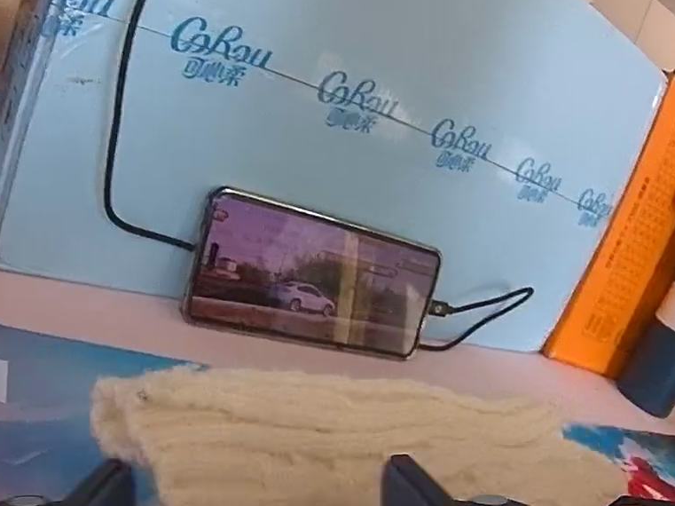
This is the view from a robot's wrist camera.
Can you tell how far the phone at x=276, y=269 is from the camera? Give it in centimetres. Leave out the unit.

37

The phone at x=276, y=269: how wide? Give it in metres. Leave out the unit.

0.07

